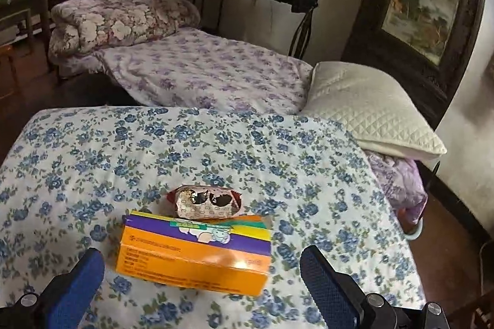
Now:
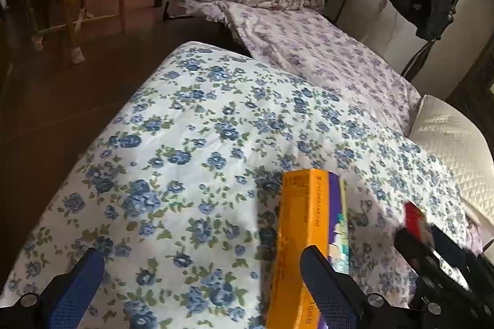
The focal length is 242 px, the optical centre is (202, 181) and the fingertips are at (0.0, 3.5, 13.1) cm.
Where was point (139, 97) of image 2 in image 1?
out of view
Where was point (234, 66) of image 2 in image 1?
[65, 122]
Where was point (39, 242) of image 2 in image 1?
out of view
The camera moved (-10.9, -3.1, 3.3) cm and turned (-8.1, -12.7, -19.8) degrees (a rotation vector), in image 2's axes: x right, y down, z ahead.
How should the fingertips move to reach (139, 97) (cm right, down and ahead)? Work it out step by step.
Same point in image 1: out of view, so can't triangulate
Depth by eye ≈ 21.1 cm
Right of the camera ≈ -5.9 cm
Down from the camera ≈ -7.8 cm
Offset = (right, down, depth) - fingertips = (-5.9, -7.8, 21.1) - (0.0, 3.5, 13.1) = (-5.9, -11.3, 8.0) cm
Would the fingertips close on that exact spot? no
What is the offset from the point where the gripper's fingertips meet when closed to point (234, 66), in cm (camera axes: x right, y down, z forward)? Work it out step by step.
Same point in image 1: (65, 122)
Lens distortion: too large to triangulate
Depth by eye ≈ 24.7 cm
Right of the camera ≈ 3.6 cm
Down from the camera ≈ -12.9 cm
Offset = (right, down, depth) - fingertips = (3.6, -12.9, 24.7) - (0.0, 3.5, 13.1) = (3.6, -16.4, 11.6) cm
Would the fingertips close on that exact spot? no
